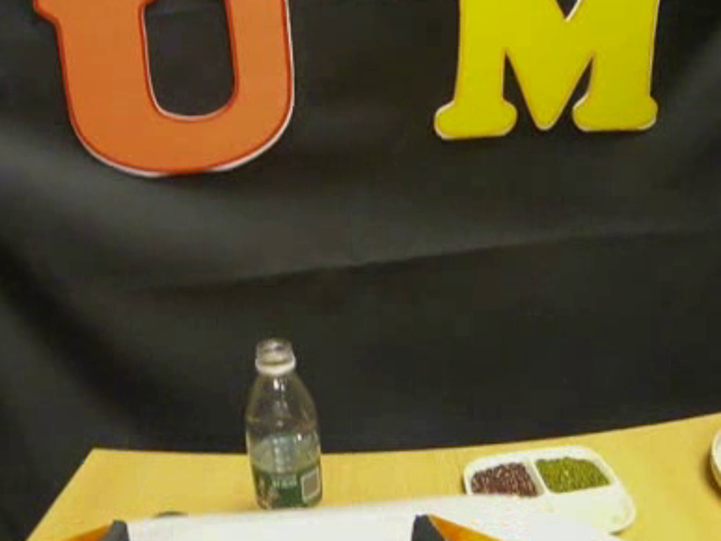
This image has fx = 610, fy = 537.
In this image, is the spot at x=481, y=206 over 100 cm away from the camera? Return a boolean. False
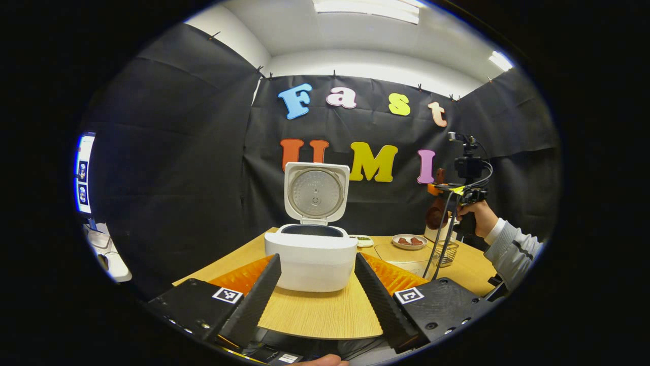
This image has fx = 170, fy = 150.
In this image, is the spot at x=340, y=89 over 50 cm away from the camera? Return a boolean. True
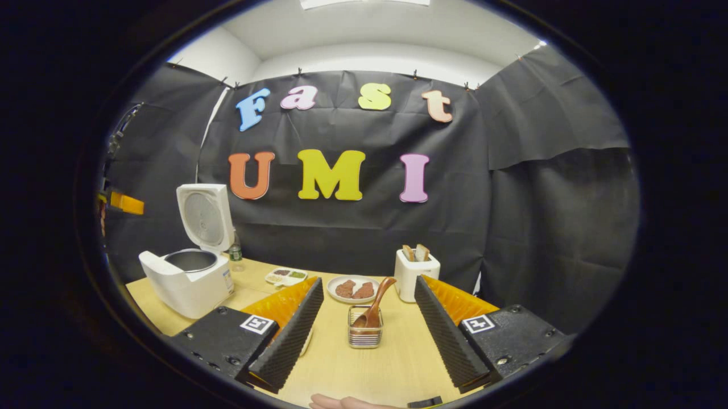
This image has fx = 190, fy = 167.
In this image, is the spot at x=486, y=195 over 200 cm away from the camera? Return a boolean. False
